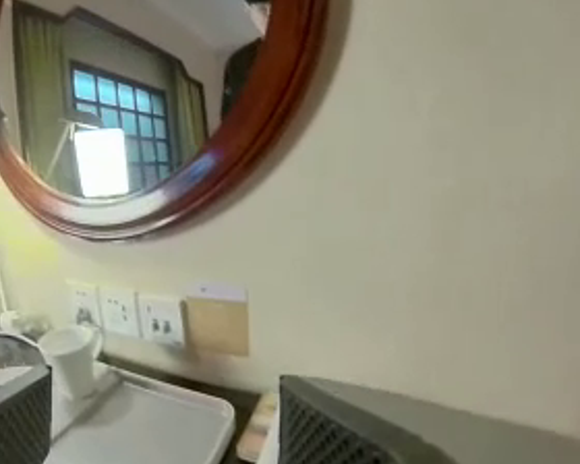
pixel (404, 224) depth estimate (centimetres): 39.7
depth to pixel (71, 415) (centimetres): 33.2
distance camera to pixel (311, 94) (centimetres): 38.3
pixel (204, 440) depth from viewpoint (centimetres): 35.1
pixel (404, 224) distance from pixel (148, 193) (centimetres): 35.1
